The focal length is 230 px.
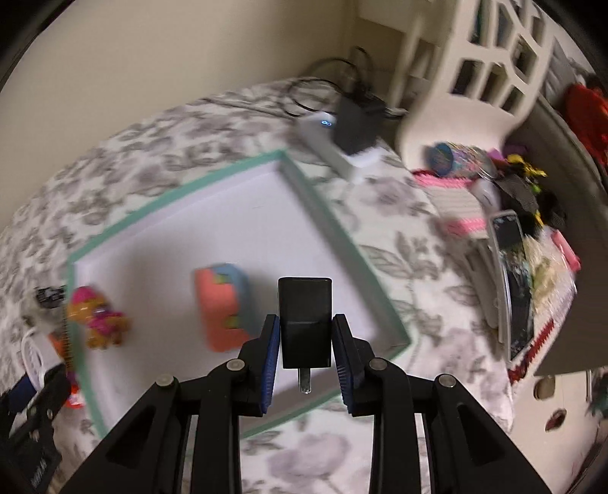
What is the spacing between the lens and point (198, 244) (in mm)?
214

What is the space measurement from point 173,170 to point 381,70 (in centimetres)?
54.2

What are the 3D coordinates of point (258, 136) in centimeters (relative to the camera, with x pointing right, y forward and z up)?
(-6.2, 28.5, 17.2)

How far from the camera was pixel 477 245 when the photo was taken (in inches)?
8.95

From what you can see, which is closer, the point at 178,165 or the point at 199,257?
the point at 199,257

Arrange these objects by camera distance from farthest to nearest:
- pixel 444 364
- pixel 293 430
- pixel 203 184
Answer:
pixel 203 184 > pixel 444 364 > pixel 293 430

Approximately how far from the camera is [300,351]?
118 mm

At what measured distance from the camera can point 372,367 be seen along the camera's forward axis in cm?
7.6

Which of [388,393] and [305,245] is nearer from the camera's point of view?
[388,393]

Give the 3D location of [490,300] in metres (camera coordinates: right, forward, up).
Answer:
(0.216, 0.201, -0.044)

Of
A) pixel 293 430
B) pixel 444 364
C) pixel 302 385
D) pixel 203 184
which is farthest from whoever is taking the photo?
pixel 203 184

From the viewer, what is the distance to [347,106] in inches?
7.53

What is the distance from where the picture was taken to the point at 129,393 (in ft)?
0.49

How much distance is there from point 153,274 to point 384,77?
61.4cm

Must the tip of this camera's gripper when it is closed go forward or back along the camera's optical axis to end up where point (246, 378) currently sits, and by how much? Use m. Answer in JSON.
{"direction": "back", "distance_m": 0.055}

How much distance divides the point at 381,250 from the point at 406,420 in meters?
0.19

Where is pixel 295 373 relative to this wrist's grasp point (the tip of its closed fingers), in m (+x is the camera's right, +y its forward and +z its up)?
(-0.007, 0.043, -0.054)

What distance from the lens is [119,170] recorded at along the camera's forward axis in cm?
26.0

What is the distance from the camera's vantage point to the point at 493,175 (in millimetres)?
288

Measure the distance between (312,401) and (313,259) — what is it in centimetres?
12.4

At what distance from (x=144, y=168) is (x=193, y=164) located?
0.09 meters

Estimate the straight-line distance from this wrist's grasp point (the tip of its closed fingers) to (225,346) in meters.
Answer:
0.07

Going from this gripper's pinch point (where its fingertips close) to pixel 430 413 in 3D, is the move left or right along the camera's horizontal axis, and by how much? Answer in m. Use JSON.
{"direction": "right", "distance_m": 0.043}

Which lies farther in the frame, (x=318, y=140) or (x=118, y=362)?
(x=318, y=140)

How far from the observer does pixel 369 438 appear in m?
0.15

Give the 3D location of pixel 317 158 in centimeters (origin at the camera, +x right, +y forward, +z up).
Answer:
(1.8, 27.2, 12.9)

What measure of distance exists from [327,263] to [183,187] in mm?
166
